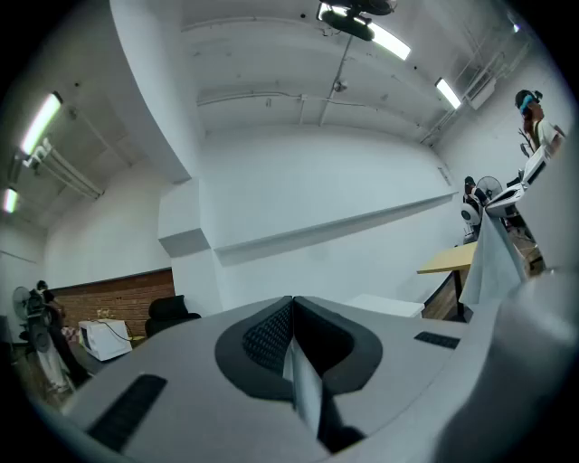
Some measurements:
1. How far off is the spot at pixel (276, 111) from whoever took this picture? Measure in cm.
145.3 centimeters.
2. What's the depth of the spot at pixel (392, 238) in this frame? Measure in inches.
57.8 inches.
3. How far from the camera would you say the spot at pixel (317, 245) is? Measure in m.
1.325 meters.
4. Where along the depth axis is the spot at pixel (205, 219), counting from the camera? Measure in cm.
101.3 centimeters.
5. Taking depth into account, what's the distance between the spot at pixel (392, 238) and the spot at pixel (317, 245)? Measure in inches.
40.0 inches.
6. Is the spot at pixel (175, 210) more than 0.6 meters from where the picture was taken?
Yes.
